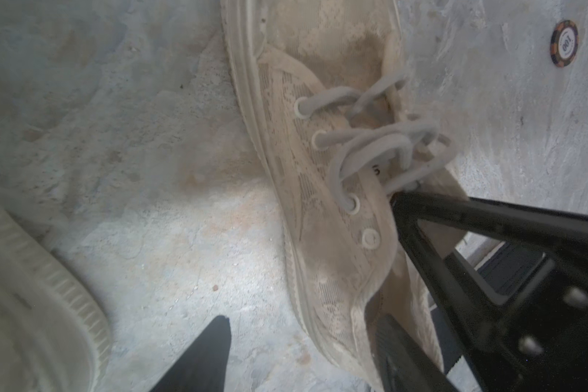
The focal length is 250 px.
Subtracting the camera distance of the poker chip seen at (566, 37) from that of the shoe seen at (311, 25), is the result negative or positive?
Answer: negative
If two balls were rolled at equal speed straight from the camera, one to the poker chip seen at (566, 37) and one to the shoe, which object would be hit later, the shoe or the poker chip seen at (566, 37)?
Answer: the poker chip
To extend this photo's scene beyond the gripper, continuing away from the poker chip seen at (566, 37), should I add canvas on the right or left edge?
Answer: left
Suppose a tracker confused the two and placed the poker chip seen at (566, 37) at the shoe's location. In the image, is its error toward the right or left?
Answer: left
